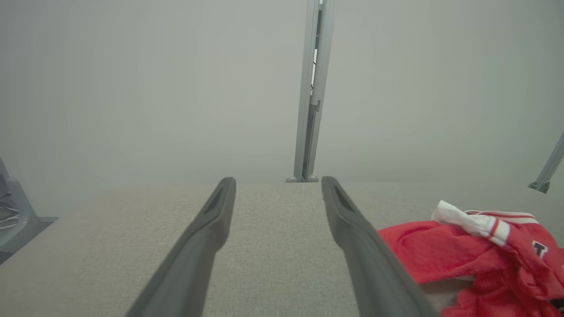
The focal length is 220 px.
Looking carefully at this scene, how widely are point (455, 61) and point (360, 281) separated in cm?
85.6

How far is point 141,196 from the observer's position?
0.399 m

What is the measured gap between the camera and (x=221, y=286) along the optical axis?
0.230 m

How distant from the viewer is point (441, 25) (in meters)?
0.597

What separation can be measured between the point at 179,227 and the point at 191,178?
1.480 feet

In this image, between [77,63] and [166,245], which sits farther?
[77,63]

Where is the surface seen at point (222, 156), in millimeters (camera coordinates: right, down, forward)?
(-197, -42, 707)

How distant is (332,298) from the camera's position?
222 millimetres

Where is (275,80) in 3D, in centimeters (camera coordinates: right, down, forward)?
(-2.1, -25.7, 62.3)

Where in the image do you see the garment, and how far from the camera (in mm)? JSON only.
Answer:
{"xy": [462, 256], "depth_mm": 212}

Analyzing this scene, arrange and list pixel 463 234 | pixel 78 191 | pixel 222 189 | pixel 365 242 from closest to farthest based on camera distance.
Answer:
pixel 365 242
pixel 222 189
pixel 463 234
pixel 78 191

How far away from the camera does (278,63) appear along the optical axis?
60.5 centimetres

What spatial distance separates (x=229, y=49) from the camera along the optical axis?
1.893ft

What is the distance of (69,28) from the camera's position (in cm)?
51.3

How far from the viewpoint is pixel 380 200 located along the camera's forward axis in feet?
1.336

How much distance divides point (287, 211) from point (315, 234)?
6.8 centimetres

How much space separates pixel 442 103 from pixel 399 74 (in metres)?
0.192

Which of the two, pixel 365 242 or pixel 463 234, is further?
pixel 463 234
